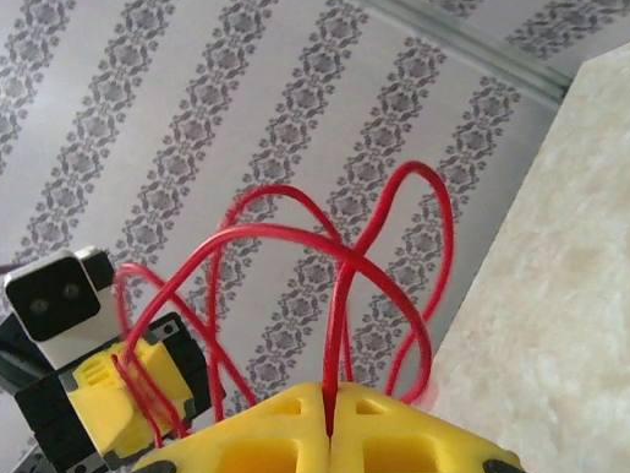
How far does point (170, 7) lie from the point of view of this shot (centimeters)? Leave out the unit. 72.1
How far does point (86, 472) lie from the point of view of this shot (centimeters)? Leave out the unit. 27.7
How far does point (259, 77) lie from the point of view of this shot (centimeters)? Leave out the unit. 73.5
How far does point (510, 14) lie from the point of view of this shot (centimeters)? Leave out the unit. 62.4
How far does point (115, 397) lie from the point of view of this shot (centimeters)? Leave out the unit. 22.5
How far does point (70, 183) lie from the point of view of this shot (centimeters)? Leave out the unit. 74.8
